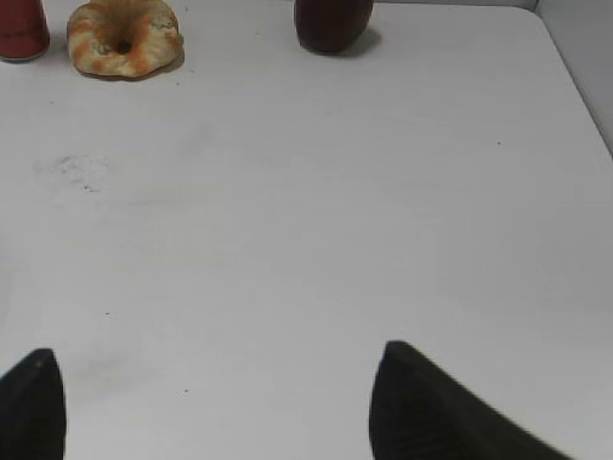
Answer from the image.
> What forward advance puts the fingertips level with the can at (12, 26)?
Roughly 40.9cm.
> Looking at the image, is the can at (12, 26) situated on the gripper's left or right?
Left.
